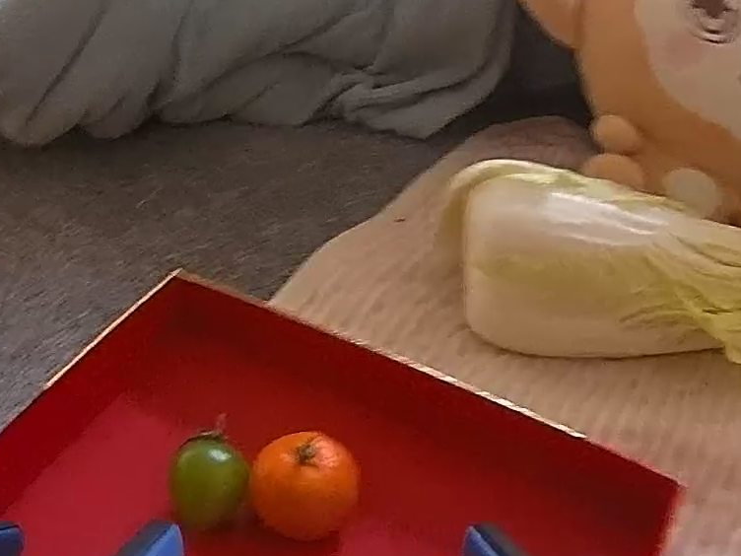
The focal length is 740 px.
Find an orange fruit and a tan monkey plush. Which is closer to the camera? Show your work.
Orange fruit: at (303, 479), depth ≈ 25.9 cm
Tan monkey plush: at (719, 101), depth ≈ 31.9 cm
Comparison: 25.9 < 31.9
Closer: orange fruit
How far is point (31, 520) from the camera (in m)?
0.284
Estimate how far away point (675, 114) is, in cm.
33.5
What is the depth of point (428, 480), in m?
0.289
